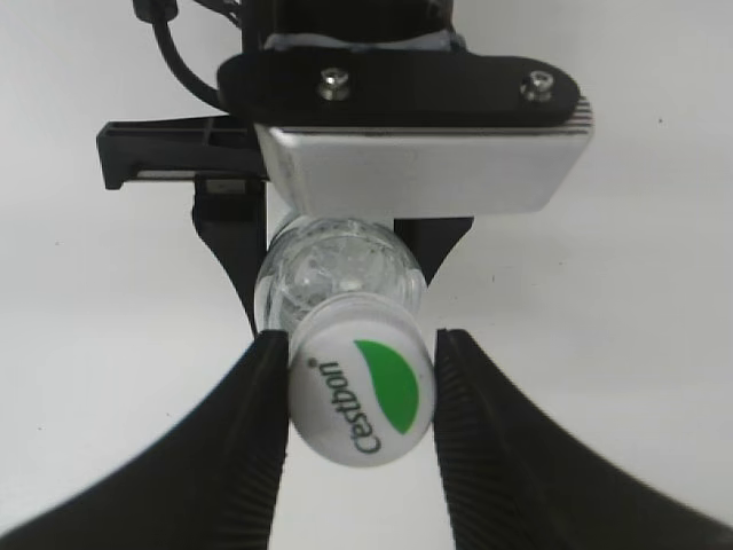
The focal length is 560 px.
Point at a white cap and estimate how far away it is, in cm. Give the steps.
Position in the image: (362, 378)
Opposite edges: (361, 293), (361, 465)
Span in pixels = 465 − 293 = 172 px
True span ≈ 3.4 cm
Depth = focal length × true span / span in pixels = 560 × 3.4 / 172 = 11.1 cm
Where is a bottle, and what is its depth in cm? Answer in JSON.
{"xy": [339, 281], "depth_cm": 16.4}
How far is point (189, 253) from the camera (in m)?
0.282
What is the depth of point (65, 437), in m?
0.288
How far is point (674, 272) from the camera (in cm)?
30.9
